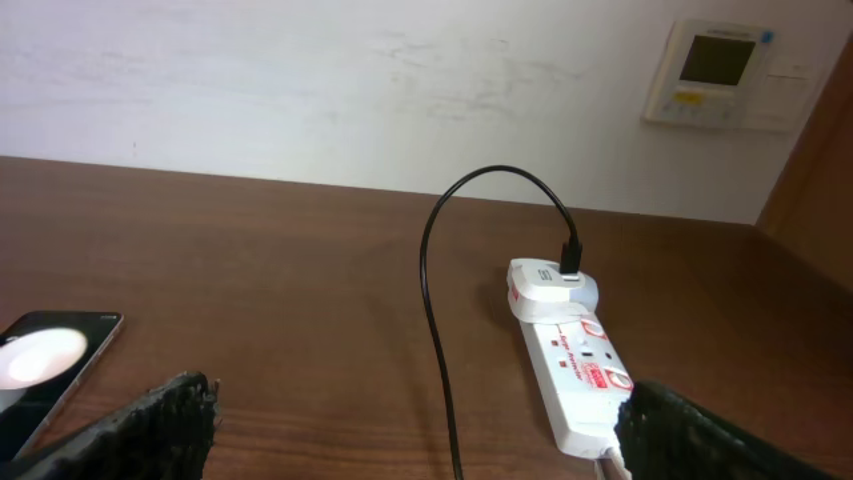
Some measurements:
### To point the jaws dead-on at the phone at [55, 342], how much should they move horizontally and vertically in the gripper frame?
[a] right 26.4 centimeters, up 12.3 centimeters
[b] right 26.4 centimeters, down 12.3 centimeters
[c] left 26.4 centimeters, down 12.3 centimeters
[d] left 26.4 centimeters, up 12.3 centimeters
[c] left 26.4 centimeters, down 12.3 centimeters

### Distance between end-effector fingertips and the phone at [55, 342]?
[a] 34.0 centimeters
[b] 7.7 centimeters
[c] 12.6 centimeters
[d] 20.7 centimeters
[a] 34.0 centimeters

